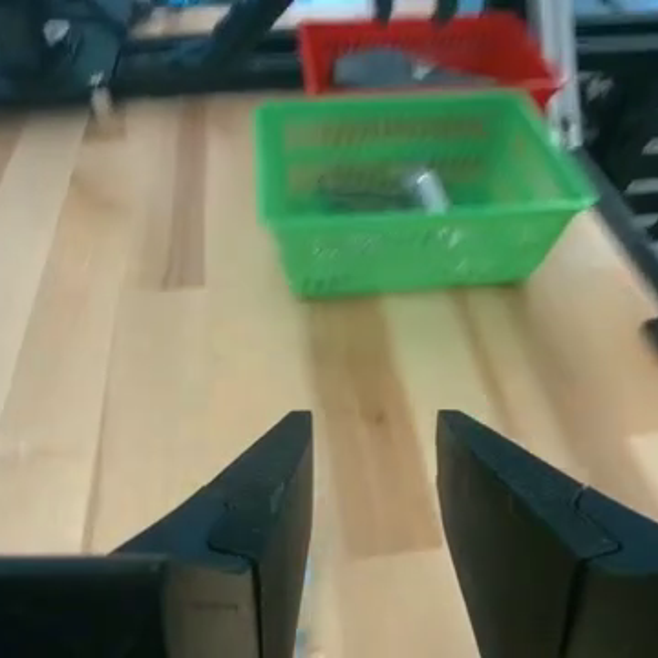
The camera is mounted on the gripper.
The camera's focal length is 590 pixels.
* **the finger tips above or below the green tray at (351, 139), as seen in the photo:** below
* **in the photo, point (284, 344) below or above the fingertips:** above
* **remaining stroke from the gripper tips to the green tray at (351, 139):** 263 mm
